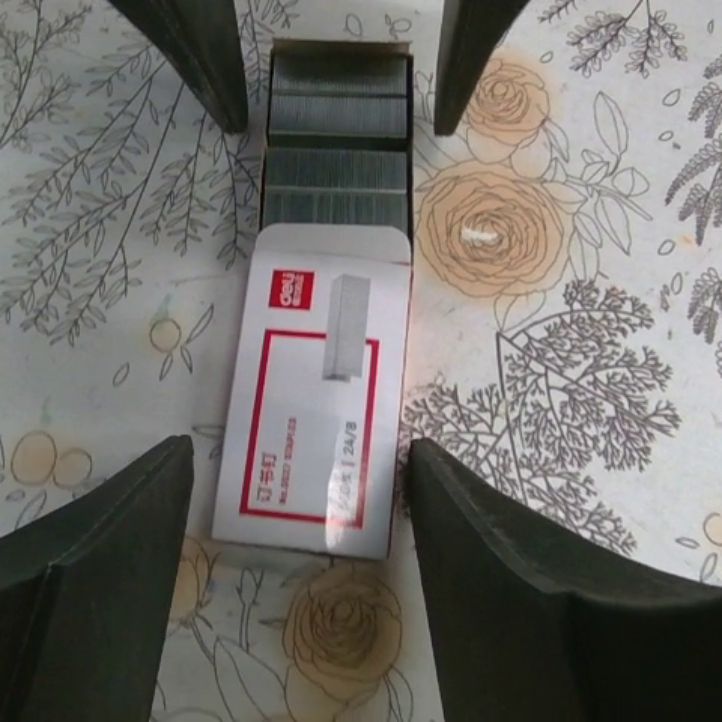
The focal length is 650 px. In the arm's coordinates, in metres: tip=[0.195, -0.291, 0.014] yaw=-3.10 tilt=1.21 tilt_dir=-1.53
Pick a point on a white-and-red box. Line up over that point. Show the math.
White-and-red box: at (310, 435)
Going straight down, the gripper lands at: (301, 449)
Error right in the image ≈ 0.003 m
Error up in the image ≈ 0.002 m
Image right, in the arm's axes = (cos(yaw), sin(yaw)) = (cos(-3.10), sin(-3.10)) = (-0.999, -0.042)
Image up, in the arm's axes = (-sin(yaw), cos(yaw)) = (0.042, -0.999)
Move = error right × image right + error up × image up = 0.003 × (-0.999, -0.042) + 0.002 × (0.042, -0.999) = (-0.003, -0.002) m
New position = tip + move = (0.195, -0.291) + (-0.003, -0.002) = (0.192, -0.293) m
Length of the move = √((-0.003)² + (-0.002)²) = 0.004 m
Already lined up (within 0.02 m)? 0.004 < 0.02, so yes
